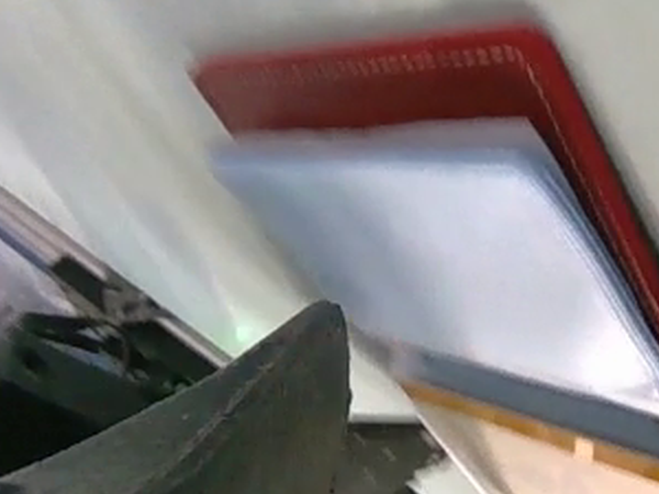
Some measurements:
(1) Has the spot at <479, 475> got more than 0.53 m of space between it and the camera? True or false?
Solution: false
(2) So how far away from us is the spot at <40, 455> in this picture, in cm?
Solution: around 25.4 cm
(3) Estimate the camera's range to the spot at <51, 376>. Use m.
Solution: around 0.253 m
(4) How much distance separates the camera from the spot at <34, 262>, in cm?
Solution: around 54.4 cm
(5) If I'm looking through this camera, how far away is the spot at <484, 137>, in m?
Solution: around 0.142 m
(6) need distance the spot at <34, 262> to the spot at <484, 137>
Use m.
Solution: around 0.440 m
